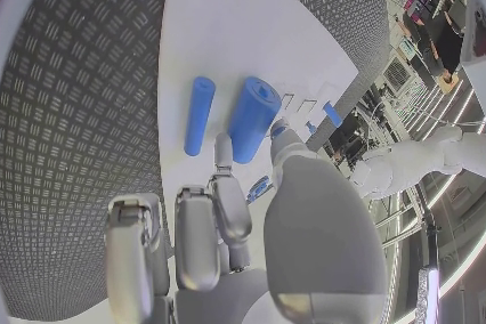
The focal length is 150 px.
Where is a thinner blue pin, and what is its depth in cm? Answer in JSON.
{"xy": [200, 115], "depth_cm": 9.4}
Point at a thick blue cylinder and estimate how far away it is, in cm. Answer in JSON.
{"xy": [253, 118], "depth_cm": 11.5}
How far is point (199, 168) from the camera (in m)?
0.168
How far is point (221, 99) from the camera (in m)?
0.119
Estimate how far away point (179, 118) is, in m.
0.104
